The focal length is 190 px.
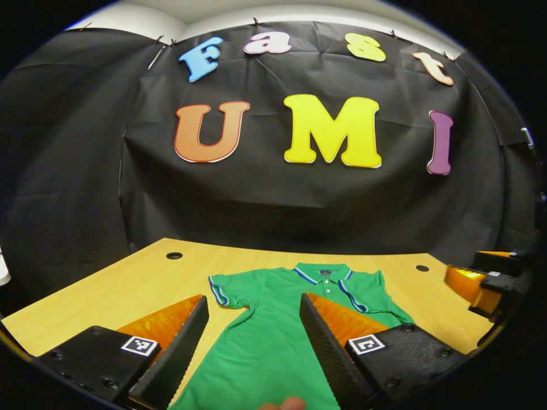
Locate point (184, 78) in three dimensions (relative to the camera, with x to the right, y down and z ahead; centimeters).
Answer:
(-40.4, -68.2, 58.0)

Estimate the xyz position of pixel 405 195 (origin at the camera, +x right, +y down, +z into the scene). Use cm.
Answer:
(47.9, -4.0, 53.6)

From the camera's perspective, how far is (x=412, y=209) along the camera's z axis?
54.2 cm

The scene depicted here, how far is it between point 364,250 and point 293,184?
381 mm

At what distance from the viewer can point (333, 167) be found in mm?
567

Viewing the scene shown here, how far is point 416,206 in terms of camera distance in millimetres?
536

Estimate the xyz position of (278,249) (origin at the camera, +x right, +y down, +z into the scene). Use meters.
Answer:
(0.019, 0.183, 0.648)

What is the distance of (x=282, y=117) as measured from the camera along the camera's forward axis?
55.6cm

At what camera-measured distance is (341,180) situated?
569mm

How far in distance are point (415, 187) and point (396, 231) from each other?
0.650ft

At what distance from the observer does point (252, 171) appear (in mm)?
614

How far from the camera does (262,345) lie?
0.661ft

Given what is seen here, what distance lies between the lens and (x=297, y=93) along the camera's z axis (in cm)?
53.9

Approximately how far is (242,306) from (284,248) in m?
0.360

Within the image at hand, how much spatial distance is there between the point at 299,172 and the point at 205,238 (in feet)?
1.530

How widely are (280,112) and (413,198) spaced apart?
0.598 metres

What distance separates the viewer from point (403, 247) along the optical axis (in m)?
0.565
